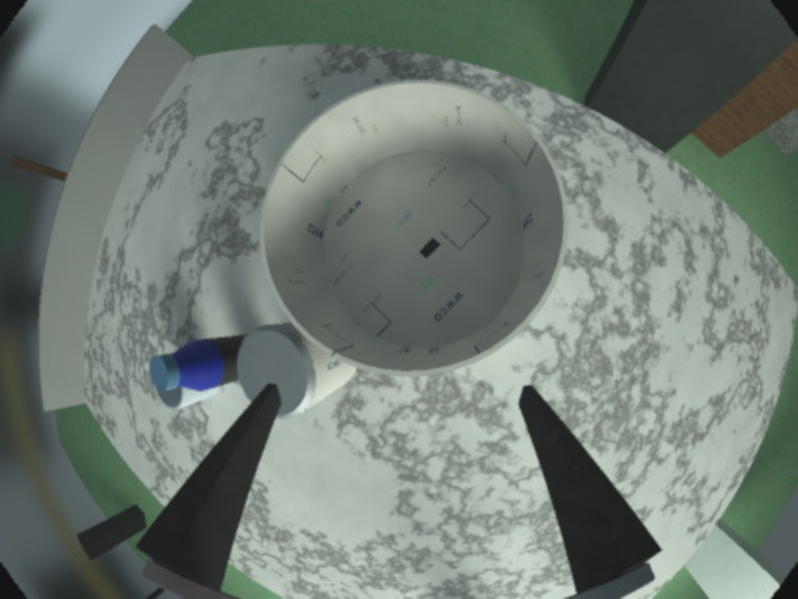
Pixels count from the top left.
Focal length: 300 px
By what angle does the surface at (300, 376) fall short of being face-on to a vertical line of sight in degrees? 2
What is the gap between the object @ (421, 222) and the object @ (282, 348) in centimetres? 0.9
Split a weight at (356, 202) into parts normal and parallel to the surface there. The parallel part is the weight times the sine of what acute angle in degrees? 0
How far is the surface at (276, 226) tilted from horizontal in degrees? 90
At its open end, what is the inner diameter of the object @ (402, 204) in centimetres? 20.9
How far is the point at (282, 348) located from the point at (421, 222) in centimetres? 17.9
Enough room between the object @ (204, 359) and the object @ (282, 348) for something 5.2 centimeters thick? No.
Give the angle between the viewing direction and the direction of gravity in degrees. 10
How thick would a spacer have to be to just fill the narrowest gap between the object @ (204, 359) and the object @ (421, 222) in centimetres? 9.7
